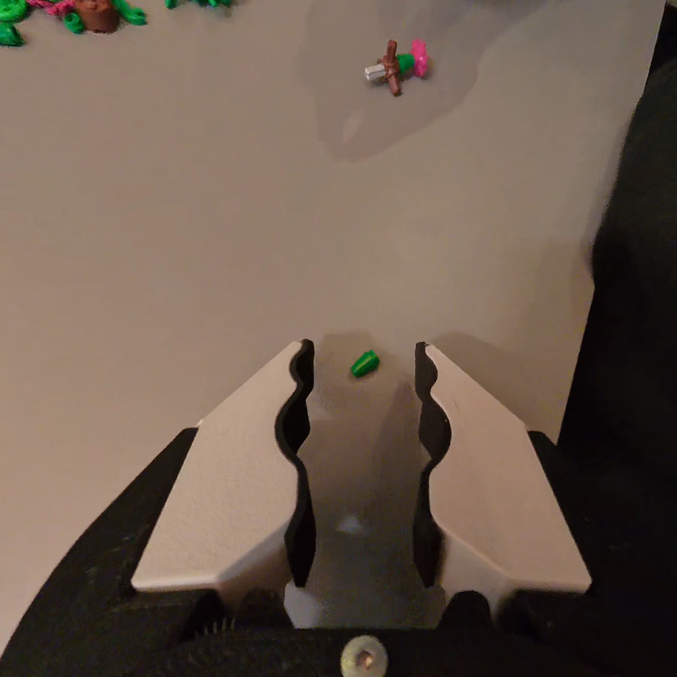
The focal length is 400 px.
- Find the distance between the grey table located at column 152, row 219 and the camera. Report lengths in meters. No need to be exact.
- 0.19 meters
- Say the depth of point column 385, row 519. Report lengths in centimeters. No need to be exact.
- 14 centimeters
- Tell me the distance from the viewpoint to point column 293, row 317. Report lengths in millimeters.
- 172 millimeters
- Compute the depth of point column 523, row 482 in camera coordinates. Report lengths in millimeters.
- 74 millimeters
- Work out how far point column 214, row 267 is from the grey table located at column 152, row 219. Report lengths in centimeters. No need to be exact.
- 3 centimeters
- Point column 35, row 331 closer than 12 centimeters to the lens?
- No
